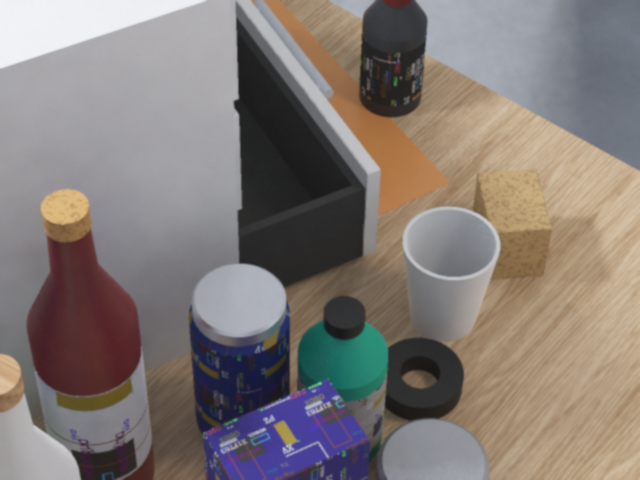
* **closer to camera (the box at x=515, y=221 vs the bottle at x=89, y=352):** the bottle
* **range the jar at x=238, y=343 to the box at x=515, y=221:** 30.3 centimetres
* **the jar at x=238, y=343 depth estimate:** 114.6 centimetres
